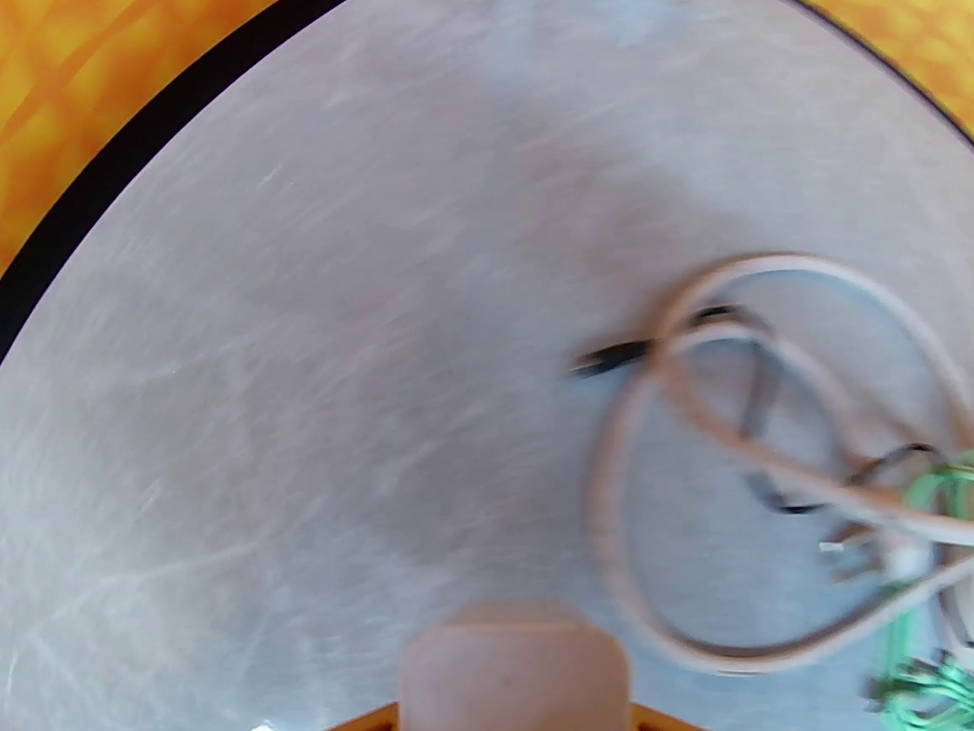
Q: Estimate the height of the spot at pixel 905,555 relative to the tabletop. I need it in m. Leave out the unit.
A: 0.031
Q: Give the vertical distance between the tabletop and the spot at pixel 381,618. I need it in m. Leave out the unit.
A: 0.000
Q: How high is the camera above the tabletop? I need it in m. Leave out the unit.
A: 0.188
